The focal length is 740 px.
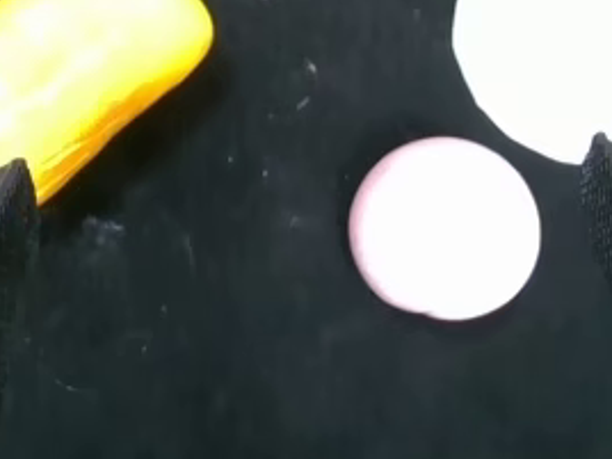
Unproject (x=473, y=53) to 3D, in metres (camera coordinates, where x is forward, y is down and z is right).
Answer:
(0.316, -0.075, 0.070)

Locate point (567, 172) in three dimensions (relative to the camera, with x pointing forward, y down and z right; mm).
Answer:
(330, -25, 113)

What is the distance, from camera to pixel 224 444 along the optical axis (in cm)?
26.0

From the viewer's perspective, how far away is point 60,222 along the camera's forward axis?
0.255 meters

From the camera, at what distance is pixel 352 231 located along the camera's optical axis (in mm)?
275

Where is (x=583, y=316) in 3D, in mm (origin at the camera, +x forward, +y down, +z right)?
(319, 36, 115)

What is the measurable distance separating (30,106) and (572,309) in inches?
9.04

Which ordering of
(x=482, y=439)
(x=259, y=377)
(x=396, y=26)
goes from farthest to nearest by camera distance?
(x=396, y=26)
(x=482, y=439)
(x=259, y=377)

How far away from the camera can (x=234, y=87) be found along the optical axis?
0.937 ft

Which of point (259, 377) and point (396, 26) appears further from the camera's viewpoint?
point (396, 26)

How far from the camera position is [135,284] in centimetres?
25.9

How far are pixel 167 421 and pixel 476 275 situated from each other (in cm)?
11.9

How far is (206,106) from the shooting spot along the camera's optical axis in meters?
0.281

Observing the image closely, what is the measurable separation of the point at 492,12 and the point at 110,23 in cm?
16.3

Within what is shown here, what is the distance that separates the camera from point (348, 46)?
0.306 metres

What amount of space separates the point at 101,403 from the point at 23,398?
2.6 centimetres

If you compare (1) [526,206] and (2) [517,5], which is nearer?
(1) [526,206]

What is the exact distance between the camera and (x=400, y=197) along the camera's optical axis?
26.5 cm

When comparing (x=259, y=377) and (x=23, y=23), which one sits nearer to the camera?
(x=23, y=23)

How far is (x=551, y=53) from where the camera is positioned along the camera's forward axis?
0.304 metres

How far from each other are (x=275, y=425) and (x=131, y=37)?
0.143 m

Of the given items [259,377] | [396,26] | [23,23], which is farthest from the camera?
[396,26]
